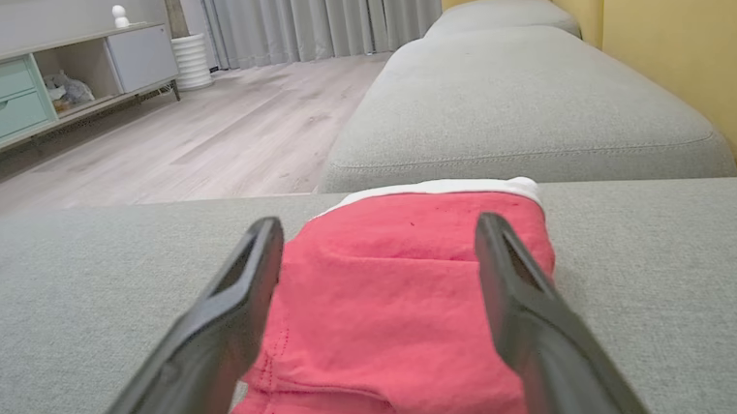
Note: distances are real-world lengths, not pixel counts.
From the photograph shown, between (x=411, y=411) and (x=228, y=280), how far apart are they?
13.4cm

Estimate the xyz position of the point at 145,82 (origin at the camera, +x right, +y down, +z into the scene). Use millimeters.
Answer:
(-1297, -726, 2762)

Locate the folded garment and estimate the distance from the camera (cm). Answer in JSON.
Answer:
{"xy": [392, 308], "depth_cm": 23.2}

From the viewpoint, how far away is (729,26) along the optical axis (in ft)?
2.08

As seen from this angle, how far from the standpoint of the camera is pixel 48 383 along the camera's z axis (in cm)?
28.7

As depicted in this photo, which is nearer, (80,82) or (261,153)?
(261,153)

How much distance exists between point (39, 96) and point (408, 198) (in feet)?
8.01

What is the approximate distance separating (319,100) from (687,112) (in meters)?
2.05

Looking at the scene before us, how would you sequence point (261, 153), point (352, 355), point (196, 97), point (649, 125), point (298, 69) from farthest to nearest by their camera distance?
point (298, 69), point (196, 97), point (261, 153), point (649, 125), point (352, 355)

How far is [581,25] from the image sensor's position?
1.65 metres

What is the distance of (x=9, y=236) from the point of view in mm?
518

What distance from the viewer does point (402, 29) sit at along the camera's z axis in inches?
141.20

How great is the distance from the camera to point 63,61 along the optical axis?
8.580 feet

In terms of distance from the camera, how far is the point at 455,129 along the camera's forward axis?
68.8 centimetres

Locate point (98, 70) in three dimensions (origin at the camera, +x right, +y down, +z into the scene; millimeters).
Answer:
(-1483, -753, 2592)

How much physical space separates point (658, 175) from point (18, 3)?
2984 mm

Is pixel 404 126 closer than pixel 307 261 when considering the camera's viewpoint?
No

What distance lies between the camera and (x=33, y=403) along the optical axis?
0.27 metres
